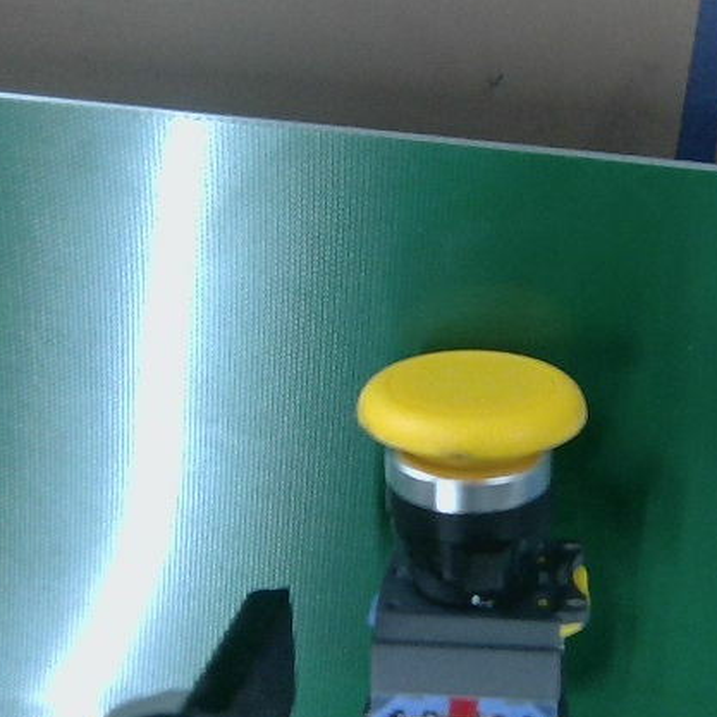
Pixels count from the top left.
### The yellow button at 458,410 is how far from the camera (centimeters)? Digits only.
13.2

